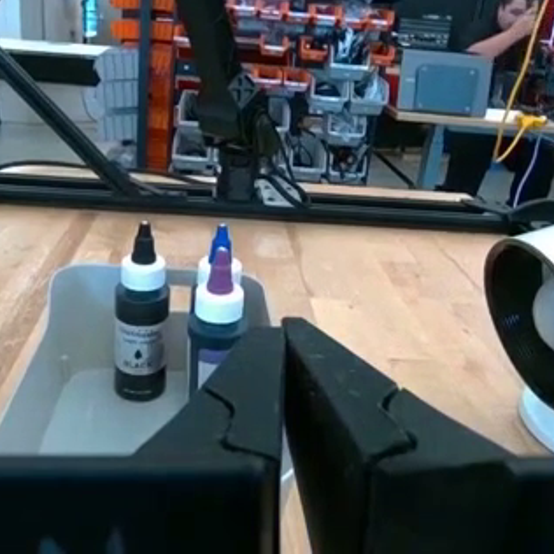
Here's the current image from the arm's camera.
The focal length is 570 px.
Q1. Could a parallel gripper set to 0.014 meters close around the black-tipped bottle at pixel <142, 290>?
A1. No

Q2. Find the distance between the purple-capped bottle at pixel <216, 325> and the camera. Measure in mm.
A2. 315 millimeters

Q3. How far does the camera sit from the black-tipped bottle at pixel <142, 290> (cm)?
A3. 34.6 centimeters

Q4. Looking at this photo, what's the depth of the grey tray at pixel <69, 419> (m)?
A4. 0.354 meters

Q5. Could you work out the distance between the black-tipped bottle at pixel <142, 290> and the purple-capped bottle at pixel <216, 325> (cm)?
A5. 5.7 centimeters

